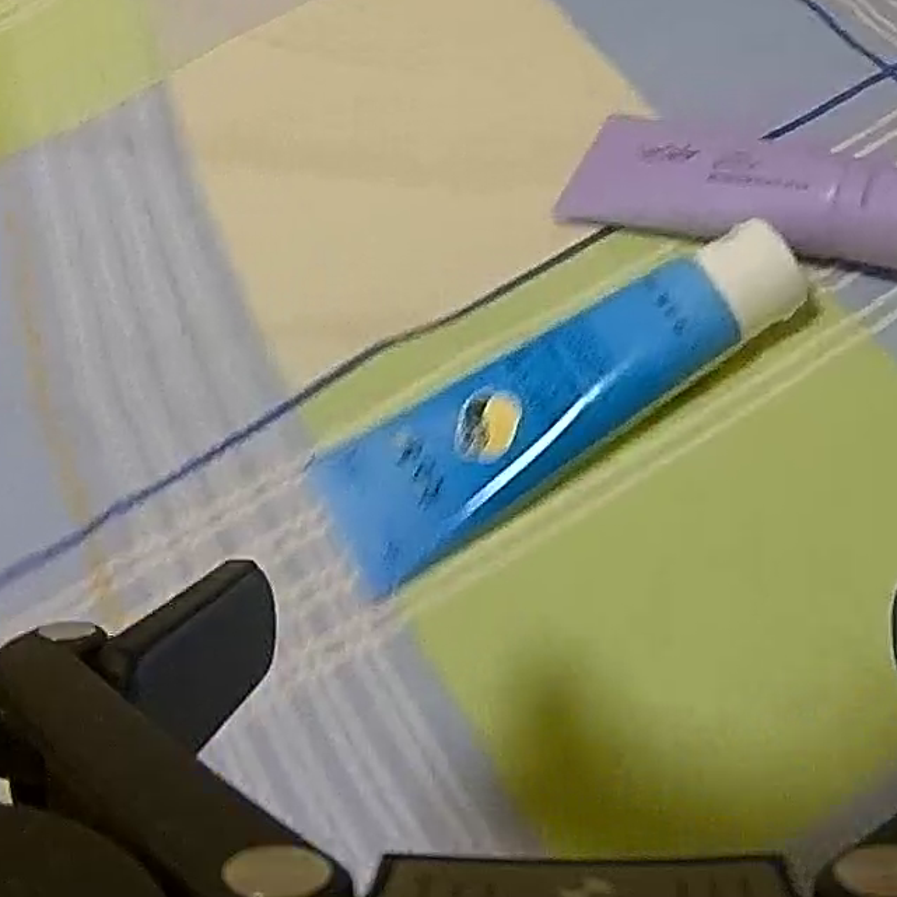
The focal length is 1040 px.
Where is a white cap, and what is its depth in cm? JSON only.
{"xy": [749, 265], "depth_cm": 26.8}
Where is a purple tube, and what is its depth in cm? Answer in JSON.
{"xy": [648, 175], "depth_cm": 31.0}
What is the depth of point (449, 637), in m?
0.25
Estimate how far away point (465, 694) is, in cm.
24.3
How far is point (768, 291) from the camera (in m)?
0.27
